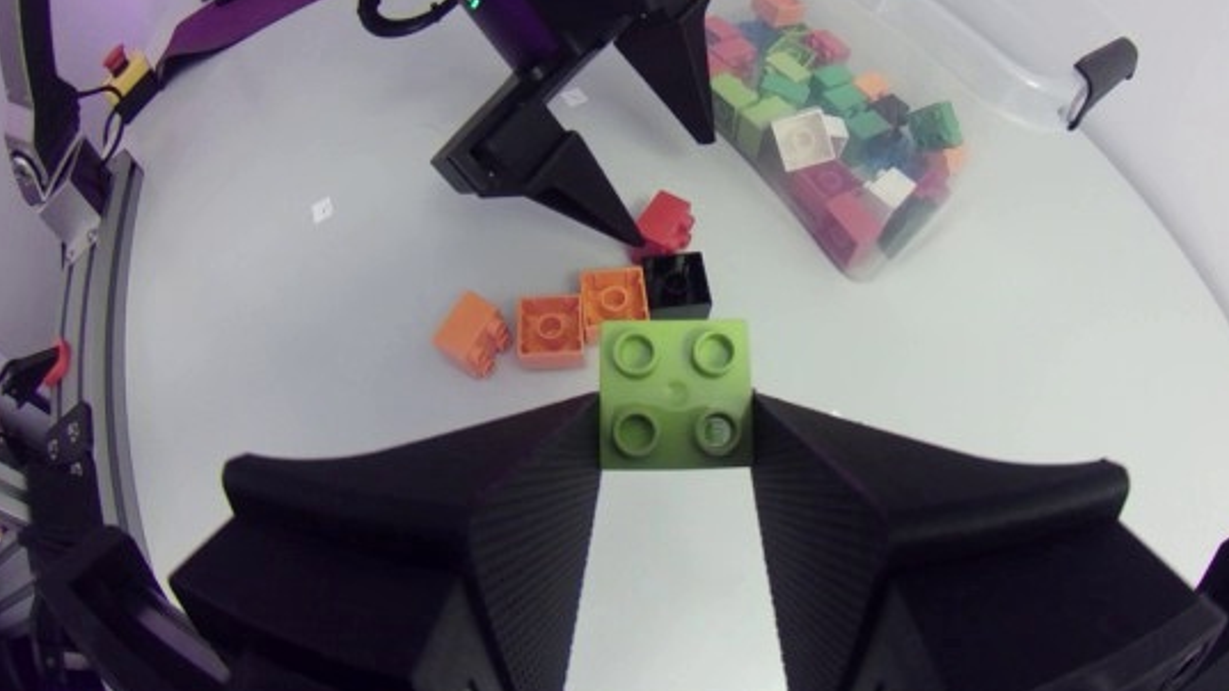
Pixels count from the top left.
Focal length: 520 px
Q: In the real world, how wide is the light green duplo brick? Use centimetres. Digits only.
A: 2.9
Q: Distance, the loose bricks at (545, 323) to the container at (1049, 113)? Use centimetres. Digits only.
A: 23.3
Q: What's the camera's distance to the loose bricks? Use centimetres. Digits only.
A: 24.6
